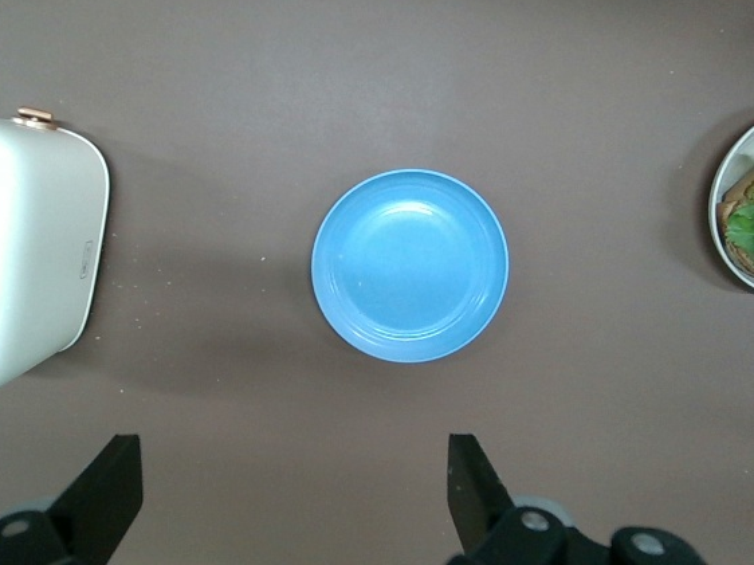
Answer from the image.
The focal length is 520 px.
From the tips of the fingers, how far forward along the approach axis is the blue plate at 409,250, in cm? Approximately 38 centimetres.
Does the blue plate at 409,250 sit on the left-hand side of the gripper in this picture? No.
